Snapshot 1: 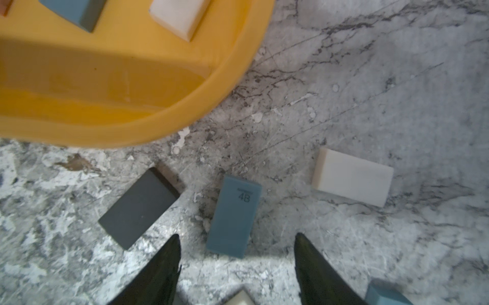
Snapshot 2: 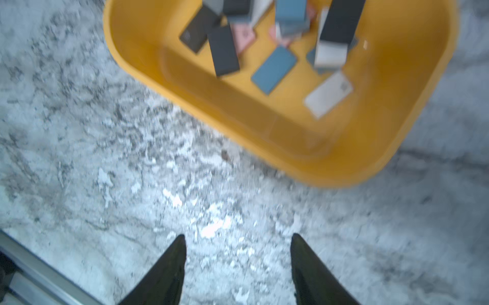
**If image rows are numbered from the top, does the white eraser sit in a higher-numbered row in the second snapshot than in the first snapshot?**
No

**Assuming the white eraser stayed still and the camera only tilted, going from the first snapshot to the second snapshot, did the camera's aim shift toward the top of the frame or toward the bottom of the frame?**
Toward the bottom of the frame

